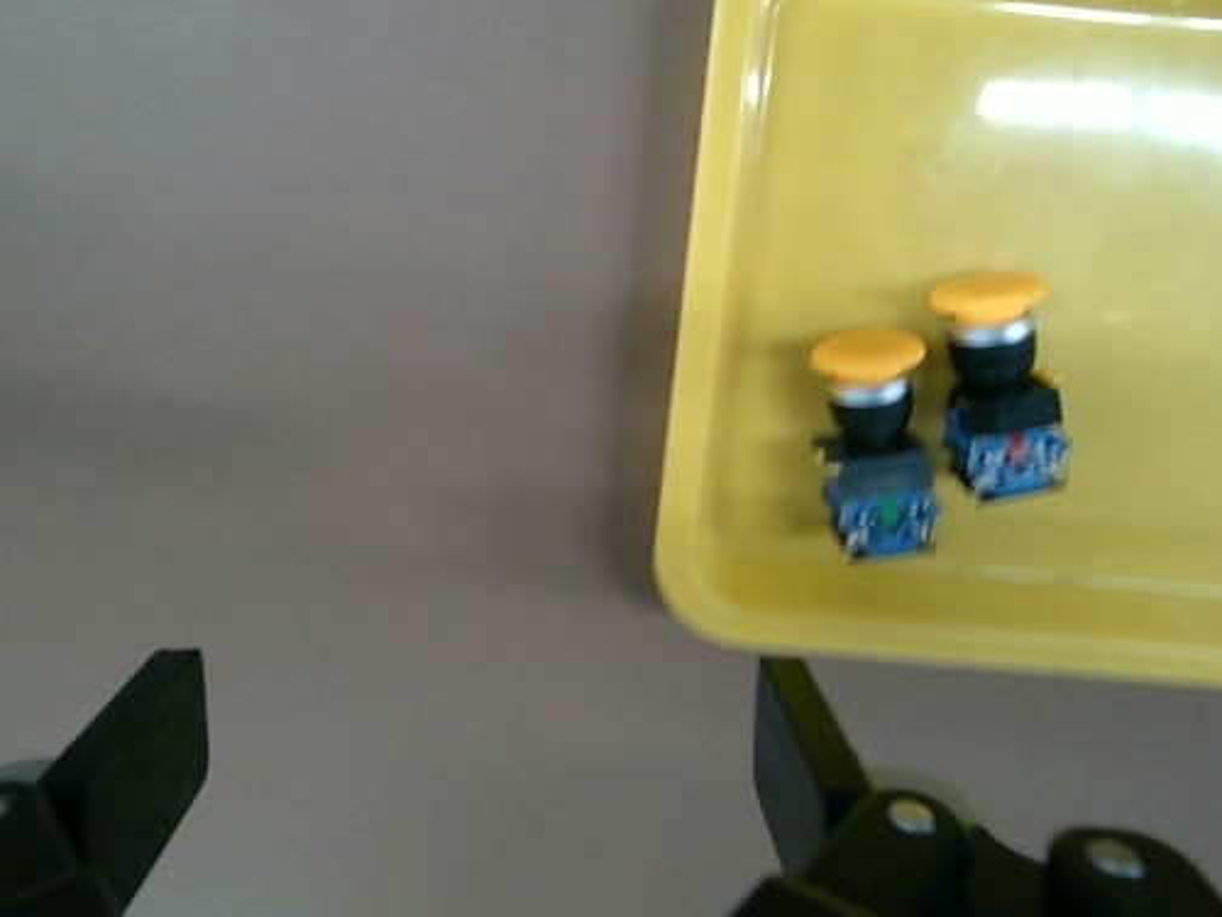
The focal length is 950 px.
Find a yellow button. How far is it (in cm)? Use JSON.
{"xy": [856, 355], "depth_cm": 33.1}
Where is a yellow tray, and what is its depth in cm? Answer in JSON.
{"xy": [954, 86], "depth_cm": 33.9}
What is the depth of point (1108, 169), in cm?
34.3
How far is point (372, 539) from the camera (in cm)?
38.1
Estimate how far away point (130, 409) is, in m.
0.373
